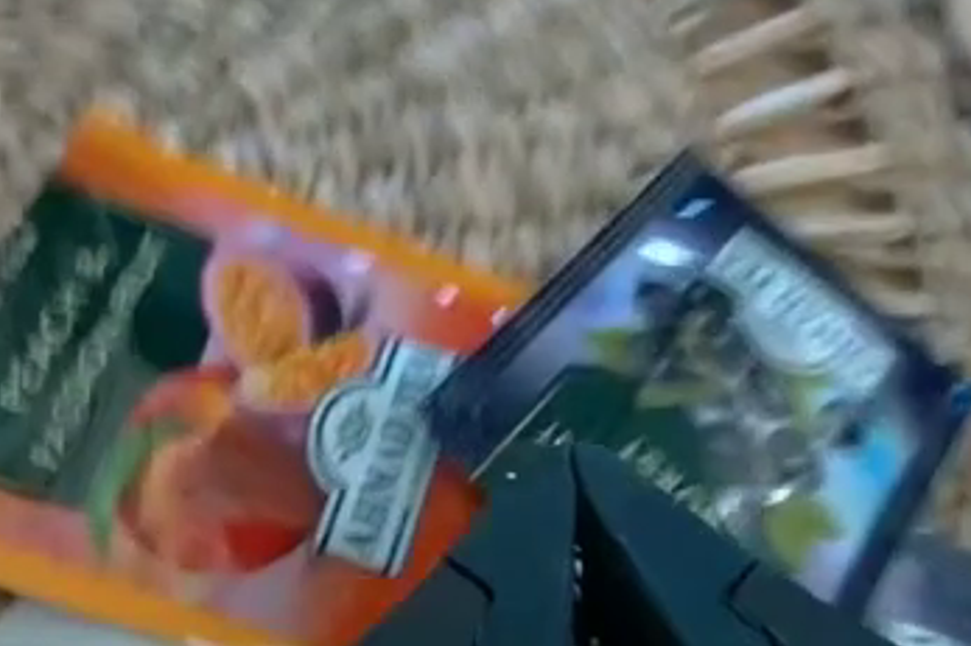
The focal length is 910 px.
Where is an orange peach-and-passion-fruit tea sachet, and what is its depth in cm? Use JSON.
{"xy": [158, 462], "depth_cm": 12.0}
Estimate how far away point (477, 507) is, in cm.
12.7
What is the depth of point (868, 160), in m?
0.171
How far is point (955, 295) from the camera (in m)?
0.162
